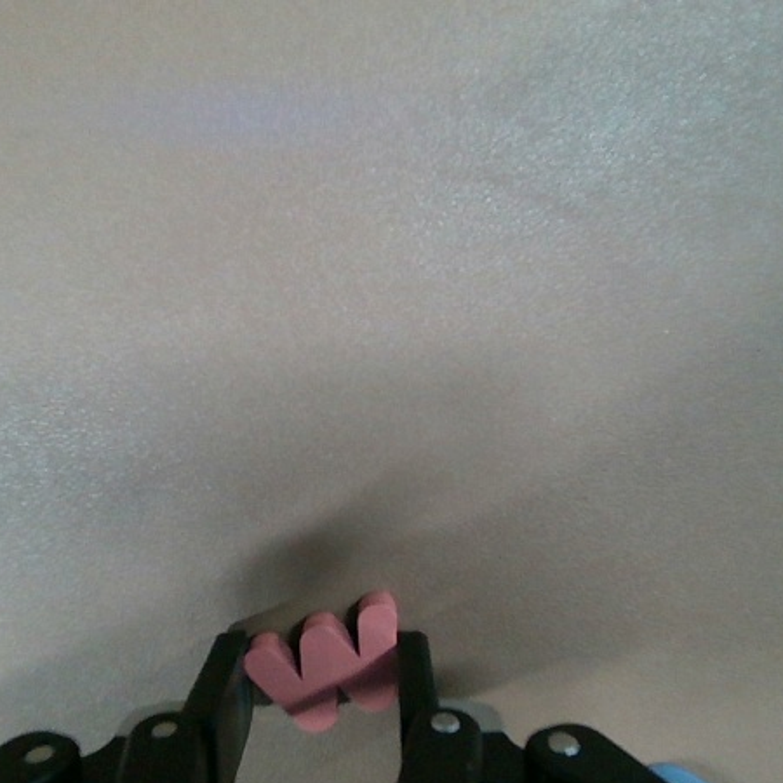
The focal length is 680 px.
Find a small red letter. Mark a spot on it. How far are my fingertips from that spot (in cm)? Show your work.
Where the fingertips would meet: pixel (321, 665), depth ≈ 16.4 cm
Small red letter: pixel (326, 672), depth ≈ 14.9 cm
Forward = object depth - fingertip depth = 14.9 - 16.4 = -1.5 cm
Right of the fingertips ≈ 0.2 cm
Down from the fingertips ≈ -0.4 cm
Straight-line distance = sqrt(forward^2 + right^2 + down^2) = sqrt((-1.5)^2 + 0.2^2 + (-0.4)^2) = 1.6 cm
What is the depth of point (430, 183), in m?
0.14
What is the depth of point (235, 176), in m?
0.14
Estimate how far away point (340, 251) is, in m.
0.14
